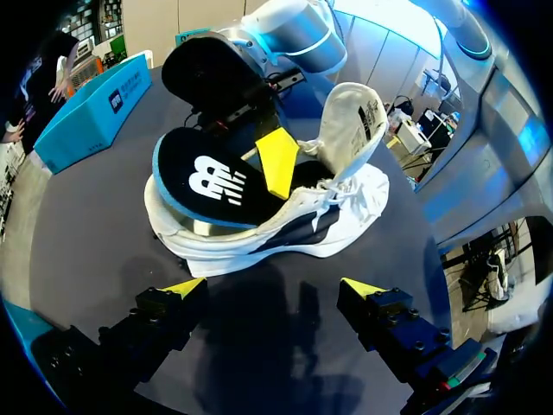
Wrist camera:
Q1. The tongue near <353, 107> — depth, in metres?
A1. 0.110m

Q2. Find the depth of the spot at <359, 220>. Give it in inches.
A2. 7.5in

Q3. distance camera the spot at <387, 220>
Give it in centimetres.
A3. 25.5cm

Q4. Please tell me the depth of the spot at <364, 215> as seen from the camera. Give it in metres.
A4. 0.188m

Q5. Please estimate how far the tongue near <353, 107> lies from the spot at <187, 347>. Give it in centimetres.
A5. 28.2cm

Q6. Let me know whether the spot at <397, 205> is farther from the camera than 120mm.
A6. yes

